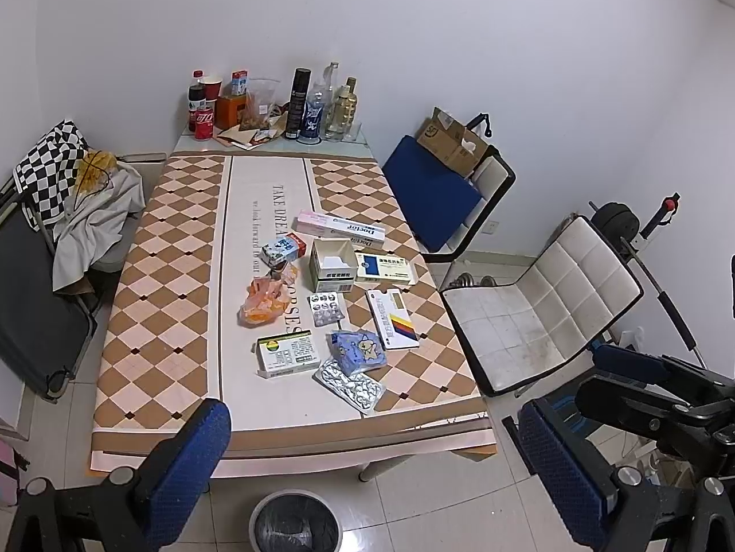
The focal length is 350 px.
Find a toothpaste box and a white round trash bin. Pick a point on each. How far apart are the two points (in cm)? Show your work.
Toothpaste box: at (323, 225), depth ≈ 79.3 cm
White round trash bin: at (294, 531), depth ≈ 86.2 cm
Gap across the image ≈ 88.0 cm
Depth gap = 86.2 - 79.3 = 6.9 cm
Total distance = √(gap across the image² + depth gap²) = √(88.0² + 6.9²) = 88.3 cm
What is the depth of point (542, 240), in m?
2.054
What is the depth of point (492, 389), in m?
1.038
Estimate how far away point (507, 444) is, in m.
1.266
